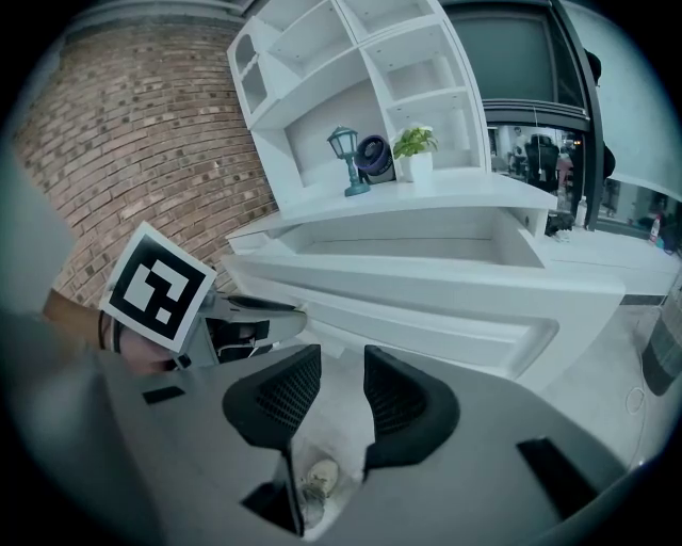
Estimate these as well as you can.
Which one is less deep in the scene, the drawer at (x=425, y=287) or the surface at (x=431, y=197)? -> The drawer at (x=425, y=287).
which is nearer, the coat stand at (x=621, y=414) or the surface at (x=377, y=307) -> No coat stand in view.
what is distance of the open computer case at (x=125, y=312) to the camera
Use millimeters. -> Not visible.
